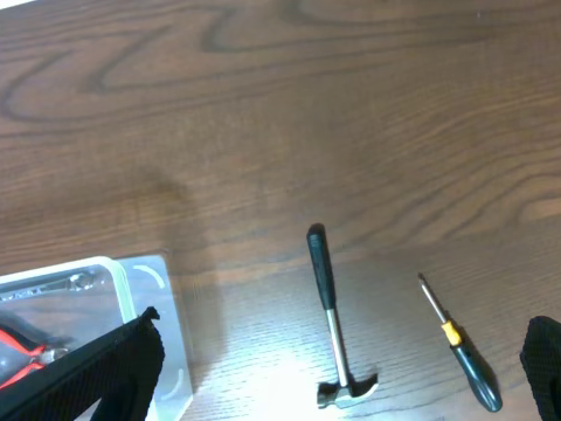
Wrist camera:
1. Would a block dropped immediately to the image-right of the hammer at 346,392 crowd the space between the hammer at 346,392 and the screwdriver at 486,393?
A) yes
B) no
A)
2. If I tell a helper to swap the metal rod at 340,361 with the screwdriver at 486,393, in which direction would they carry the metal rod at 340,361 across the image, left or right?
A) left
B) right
B)
